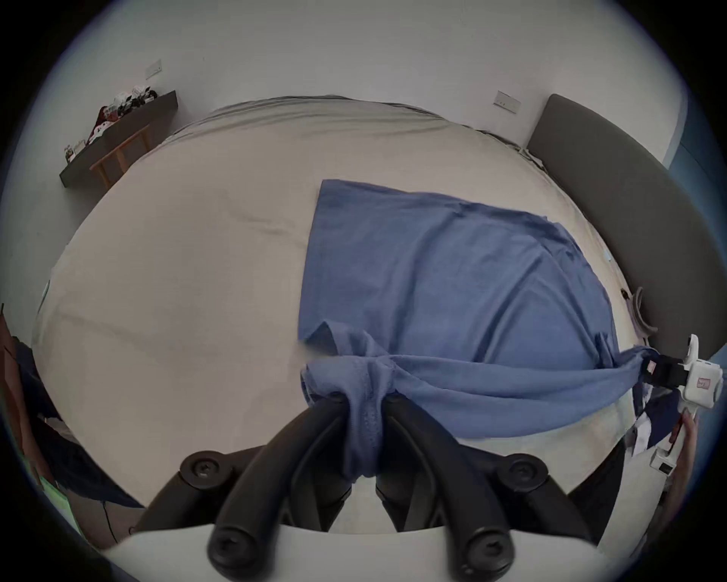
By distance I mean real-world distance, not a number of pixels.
<question>How far is the point at column 230, row 354 from the point at column 316, row 220?</question>
<answer>20.7 centimetres</answer>
<question>Which one is less deep in the scene, the point at column 175, row 319 or the point at column 315, row 125?</question>
<answer>the point at column 175, row 319</answer>
<question>Which of these is closer to the viewer: the point at column 428, row 321 or the point at column 230, row 354?</question>
<answer>the point at column 230, row 354</answer>
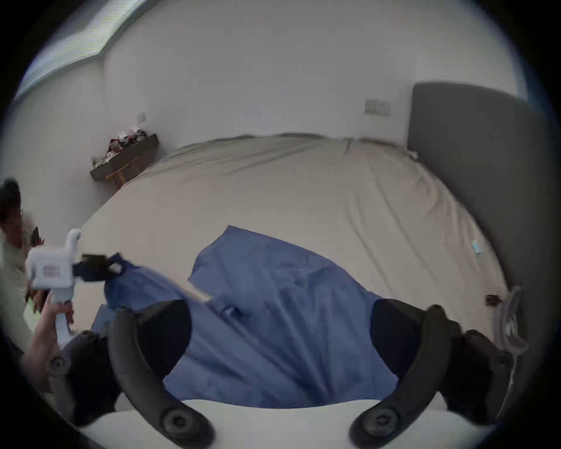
<question>How far is the point at column 260, row 191 from the point at column 349, row 96?</question>
<answer>95.5 centimetres</answer>
<question>Which one is less deep in the scene, the point at column 331, row 297 or the point at column 207, row 90?</question>
<answer>the point at column 331, row 297</answer>
<question>Which of these is closer to the viewer: the point at column 280, row 206 or the point at column 282, row 184?</question>
<answer>the point at column 280, row 206</answer>
